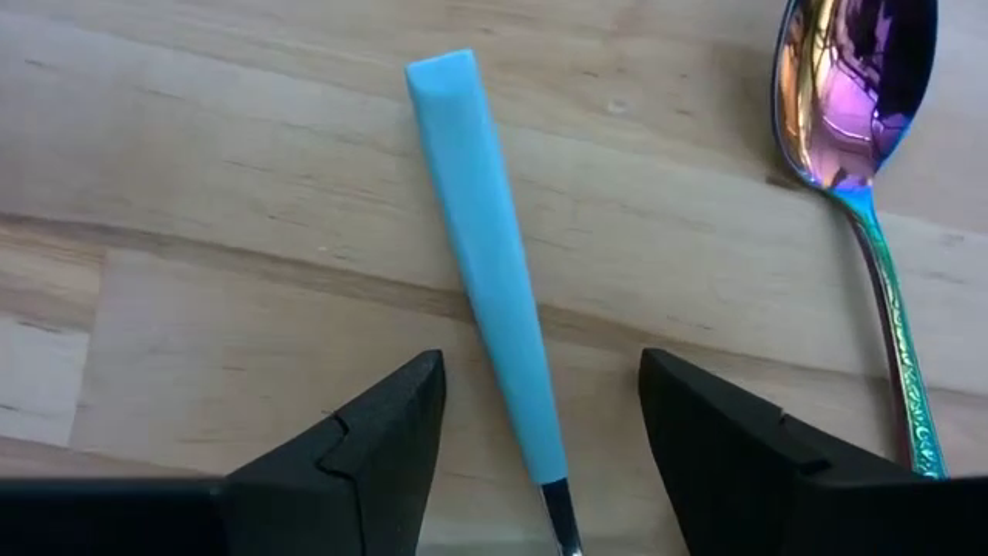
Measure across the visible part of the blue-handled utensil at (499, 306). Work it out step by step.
Real span ≈ 1.2 cm
Edge pixels: (474, 313), (533, 299)
Span in pixels = √((533 − 474)² + (313 − 299)²) = 61 px
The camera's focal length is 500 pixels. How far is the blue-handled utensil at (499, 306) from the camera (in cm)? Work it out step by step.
Depth = focal length × real span / span in pixels = 500 × 1.2 / 61 = 9.8 cm
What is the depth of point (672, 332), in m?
0.109
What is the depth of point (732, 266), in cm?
10.9
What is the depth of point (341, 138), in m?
0.105
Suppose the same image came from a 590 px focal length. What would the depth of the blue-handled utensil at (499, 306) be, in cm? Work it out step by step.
Depth = focal length × real span / span in pixels = 590 × 1.2 / 61 = 11.6 cm
